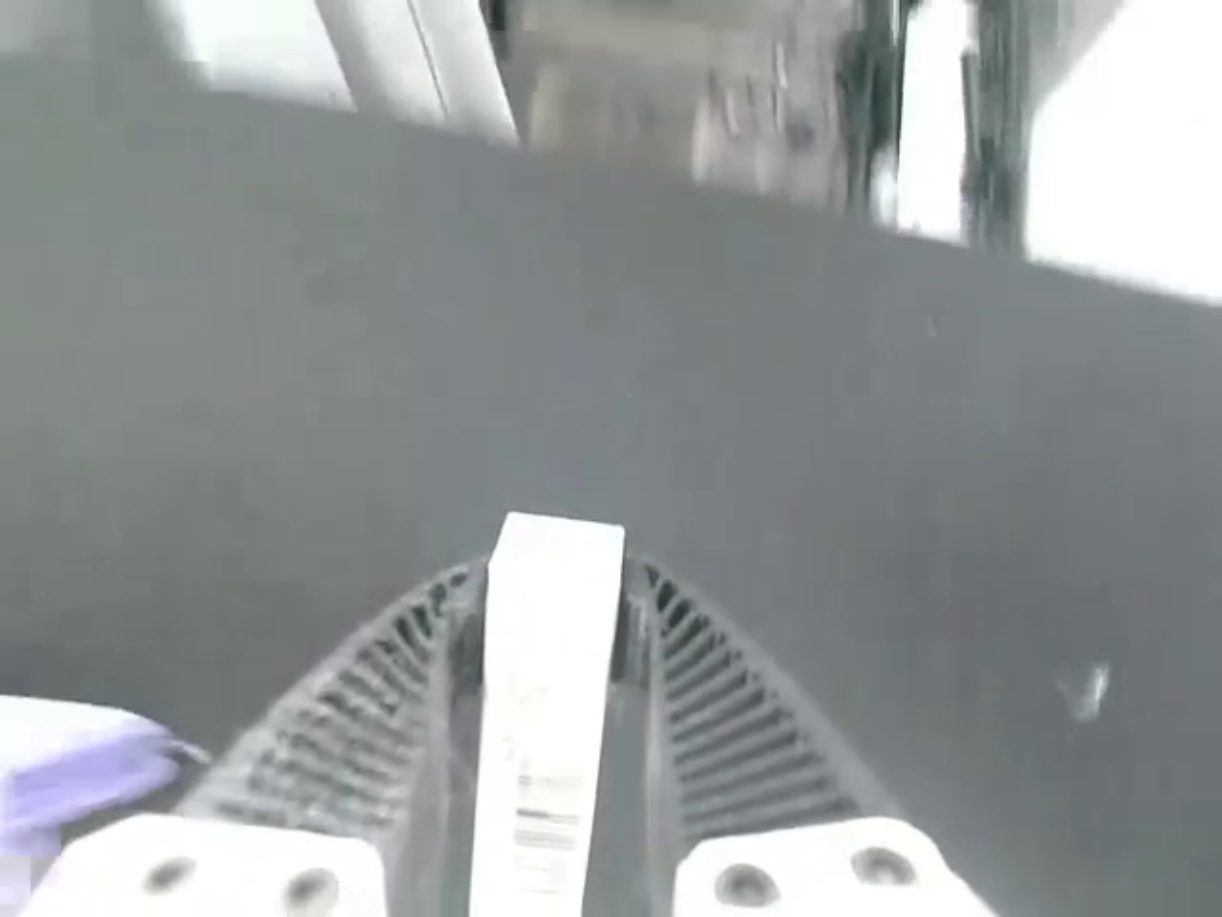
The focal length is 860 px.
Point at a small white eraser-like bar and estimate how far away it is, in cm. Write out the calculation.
Location: (527, 753)
Edge pixels: (484, 713), (602, 723)
Apparent size = √((602 − 484)² + (723 − 713)²) = 118 px
True size ≈ 1.6 cm
Depth = focal length × true size / apparent size = 860 × 1.6 / 118 = 11.7 cm
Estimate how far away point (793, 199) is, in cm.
34.1
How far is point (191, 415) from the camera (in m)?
0.307
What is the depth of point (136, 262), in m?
0.320
